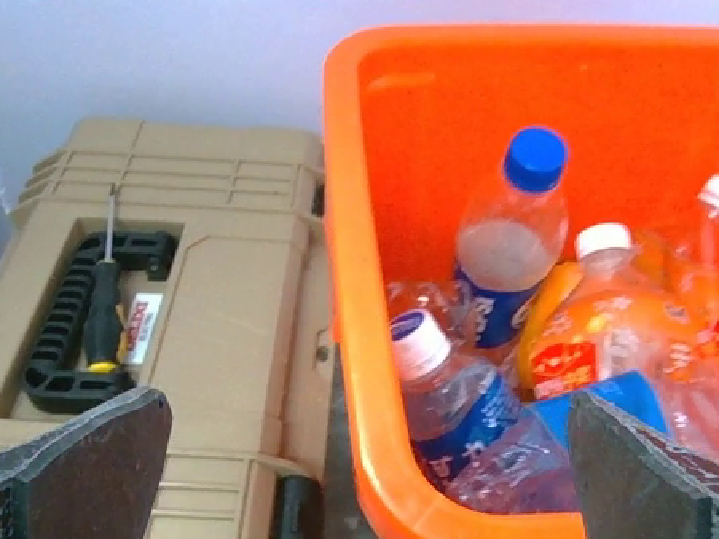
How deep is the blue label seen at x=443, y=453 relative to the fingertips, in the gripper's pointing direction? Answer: I'd say 7.9 centimetres.
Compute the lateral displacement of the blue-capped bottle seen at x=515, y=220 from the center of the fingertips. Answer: It's 7.0 centimetres to the right.
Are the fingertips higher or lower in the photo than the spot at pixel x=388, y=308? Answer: In the photo, the fingertips appear lower than the spot at pixel x=388, y=308.
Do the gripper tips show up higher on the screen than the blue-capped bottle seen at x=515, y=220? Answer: No.
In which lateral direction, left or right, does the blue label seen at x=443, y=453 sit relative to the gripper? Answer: Right, that's it.
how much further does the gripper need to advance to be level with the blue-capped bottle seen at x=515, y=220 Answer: Approx. 19.7 centimetres.
